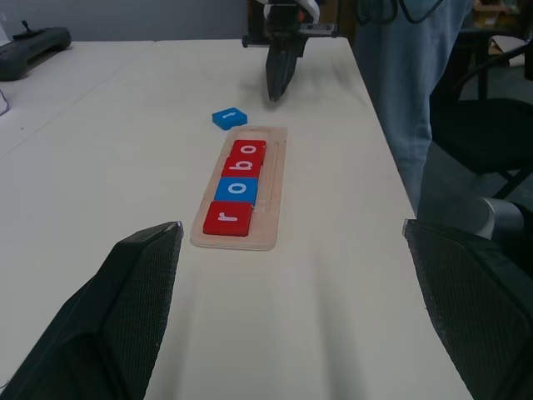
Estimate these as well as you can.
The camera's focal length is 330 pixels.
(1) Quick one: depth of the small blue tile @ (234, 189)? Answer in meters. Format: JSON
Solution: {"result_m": 0.234}
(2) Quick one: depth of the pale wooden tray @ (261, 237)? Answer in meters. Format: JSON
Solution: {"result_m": 0.205}
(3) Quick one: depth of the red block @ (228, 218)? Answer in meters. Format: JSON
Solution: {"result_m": 0.212}
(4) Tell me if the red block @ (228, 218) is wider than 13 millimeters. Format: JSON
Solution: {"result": true}
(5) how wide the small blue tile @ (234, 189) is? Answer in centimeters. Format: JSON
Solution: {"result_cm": 2.8}
